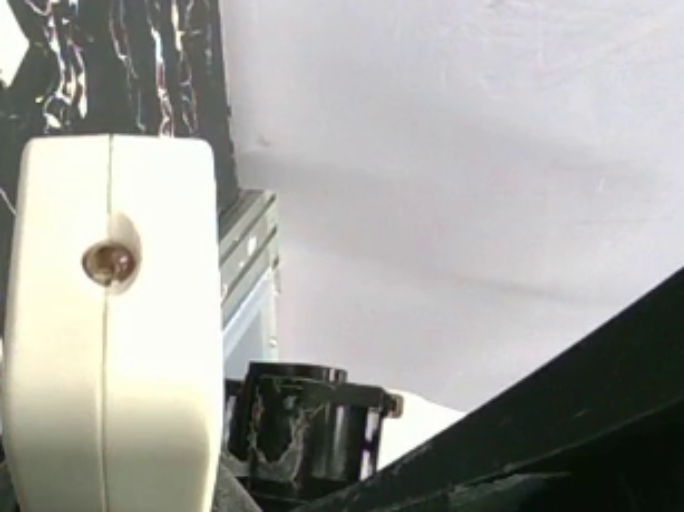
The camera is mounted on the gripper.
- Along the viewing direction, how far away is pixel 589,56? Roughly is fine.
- 717 millimeters
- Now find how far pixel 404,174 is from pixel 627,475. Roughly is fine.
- 601 millimeters
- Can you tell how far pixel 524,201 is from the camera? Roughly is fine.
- 773 millimeters
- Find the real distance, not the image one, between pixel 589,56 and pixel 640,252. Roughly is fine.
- 152 millimeters
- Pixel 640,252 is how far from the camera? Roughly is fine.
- 769 millimeters
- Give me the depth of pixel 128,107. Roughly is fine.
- 544 millimeters
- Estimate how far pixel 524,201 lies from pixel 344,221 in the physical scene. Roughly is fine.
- 139 millimeters
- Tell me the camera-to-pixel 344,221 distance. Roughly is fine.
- 813 millimeters
